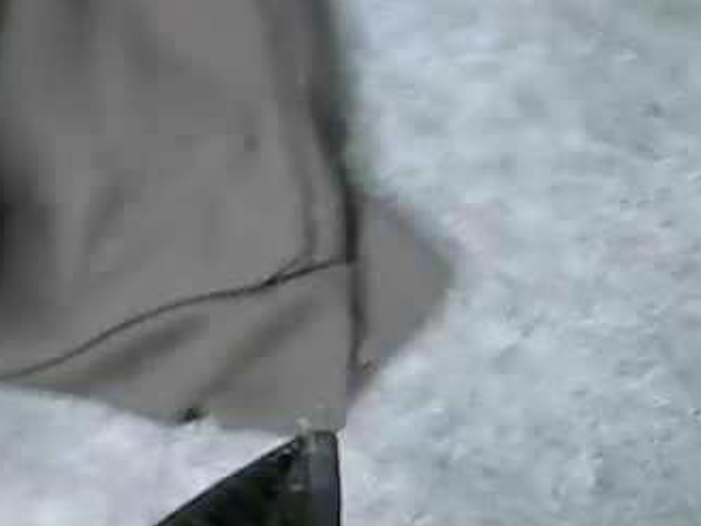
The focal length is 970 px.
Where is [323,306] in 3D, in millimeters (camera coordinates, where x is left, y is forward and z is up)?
(5, 183, -8)

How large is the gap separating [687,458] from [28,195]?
14.6 centimetres

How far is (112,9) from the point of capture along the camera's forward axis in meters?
0.16

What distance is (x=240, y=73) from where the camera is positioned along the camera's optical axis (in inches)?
6.46

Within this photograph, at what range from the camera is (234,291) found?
0.18 meters

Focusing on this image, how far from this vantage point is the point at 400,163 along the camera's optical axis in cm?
18.7

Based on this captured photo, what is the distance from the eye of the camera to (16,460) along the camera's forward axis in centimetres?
21.4

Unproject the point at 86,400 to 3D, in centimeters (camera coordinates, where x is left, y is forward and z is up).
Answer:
(5.6, 20.8, -2.9)

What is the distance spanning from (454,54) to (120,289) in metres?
0.07

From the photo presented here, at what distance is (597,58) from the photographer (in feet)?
0.58

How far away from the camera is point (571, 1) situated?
0.17m

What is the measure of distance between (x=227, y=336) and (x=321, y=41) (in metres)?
0.06

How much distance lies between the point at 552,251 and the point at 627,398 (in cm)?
3.9

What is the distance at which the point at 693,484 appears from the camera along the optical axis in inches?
8.42

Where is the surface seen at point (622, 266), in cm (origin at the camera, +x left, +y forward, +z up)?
(-5.5, 19.4, -0.1)

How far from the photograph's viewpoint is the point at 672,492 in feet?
0.70

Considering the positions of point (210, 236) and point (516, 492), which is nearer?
point (210, 236)

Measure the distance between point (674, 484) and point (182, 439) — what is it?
109 millimetres

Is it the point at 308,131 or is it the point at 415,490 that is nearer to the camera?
the point at 308,131

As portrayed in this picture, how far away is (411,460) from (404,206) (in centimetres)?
5.9
